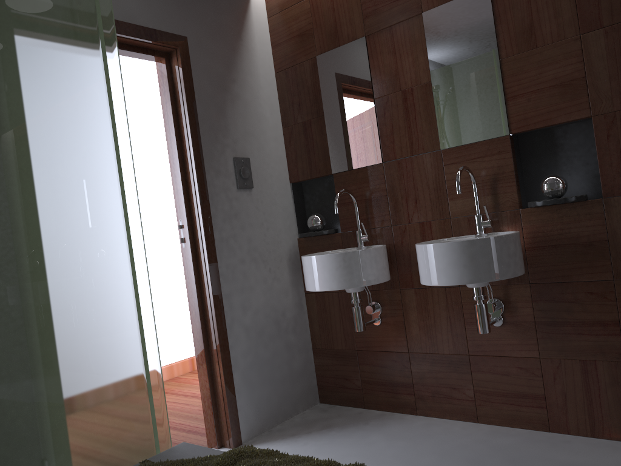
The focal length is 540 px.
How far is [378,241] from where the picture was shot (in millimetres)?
2734

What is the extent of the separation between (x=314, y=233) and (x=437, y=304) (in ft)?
2.44

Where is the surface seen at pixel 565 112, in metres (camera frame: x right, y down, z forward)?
(1.01, -0.48, 2.13)

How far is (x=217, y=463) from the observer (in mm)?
1121

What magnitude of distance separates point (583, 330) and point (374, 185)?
115 centimetres

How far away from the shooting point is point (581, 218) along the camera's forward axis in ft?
6.98

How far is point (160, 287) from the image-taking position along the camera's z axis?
4.19m

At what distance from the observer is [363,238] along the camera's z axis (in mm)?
2714

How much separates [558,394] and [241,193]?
68.0 inches

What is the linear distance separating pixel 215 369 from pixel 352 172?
3.94 feet

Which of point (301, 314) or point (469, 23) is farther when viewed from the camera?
point (301, 314)

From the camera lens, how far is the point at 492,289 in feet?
7.67

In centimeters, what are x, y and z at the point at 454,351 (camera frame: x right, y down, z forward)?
(68, 56, 252)

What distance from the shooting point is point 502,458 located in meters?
2.10

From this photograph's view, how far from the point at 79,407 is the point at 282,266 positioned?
174 centimetres

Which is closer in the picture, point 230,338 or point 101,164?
point 101,164

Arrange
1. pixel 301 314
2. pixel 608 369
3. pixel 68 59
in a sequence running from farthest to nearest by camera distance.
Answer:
pixel 301 314 > pixel 608 369 > pixel 68 59

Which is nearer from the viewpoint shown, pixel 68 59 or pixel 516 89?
pixel 68 59

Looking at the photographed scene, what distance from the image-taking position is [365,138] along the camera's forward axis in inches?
107

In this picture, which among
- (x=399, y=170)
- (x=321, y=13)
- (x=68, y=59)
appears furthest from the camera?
(x=321, y=13)

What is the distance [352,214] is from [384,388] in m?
0.92

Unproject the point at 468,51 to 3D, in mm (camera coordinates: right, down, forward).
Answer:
(691, -794, 2351)

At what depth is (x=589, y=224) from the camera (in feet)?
6.92
